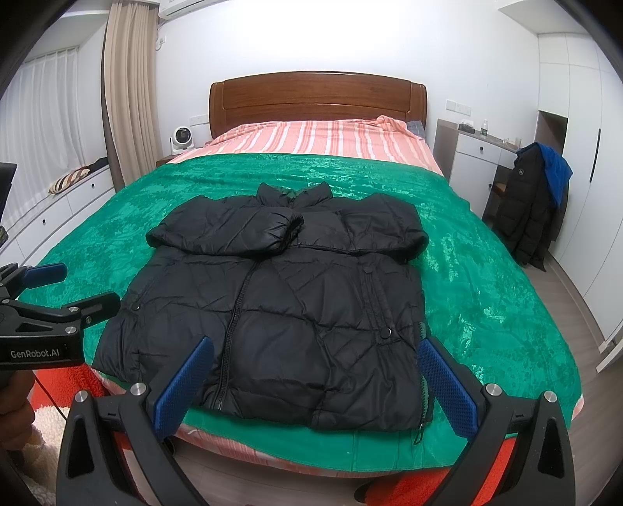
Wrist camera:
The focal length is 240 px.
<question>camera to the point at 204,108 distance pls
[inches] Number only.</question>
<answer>66.3</answer>
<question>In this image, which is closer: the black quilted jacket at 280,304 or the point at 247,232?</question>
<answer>black quilted jacket at 280,304</answer>
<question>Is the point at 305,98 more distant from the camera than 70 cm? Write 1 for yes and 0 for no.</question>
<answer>1</answer>
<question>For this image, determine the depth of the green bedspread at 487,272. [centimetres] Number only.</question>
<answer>41.4</answer>
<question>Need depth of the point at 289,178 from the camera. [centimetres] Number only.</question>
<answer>83.6</answer>
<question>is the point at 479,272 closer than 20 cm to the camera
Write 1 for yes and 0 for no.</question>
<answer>0</answer>
